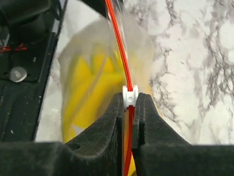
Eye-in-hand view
The estimated depth of the small white slider at 130,95 from the camera is 5.4 inches.
Looking at the spot at 183,141 and the spot at 200,83, the one further back is the spot at 200,83.
The spot at 66,40 is at a depth of 18.9 inches.
Seen from the camera, the spot at 167,22 lies at a depth of 20.0 inches.
The camera sees the spot at 44,86 at a depth of 17.3 inches.
As the crow flies, the spot at 66,40 to the small white slider at 130,95 is 14.6 inches.
The camera sees the spot at 21,51 at a depth of 18.1 inches.
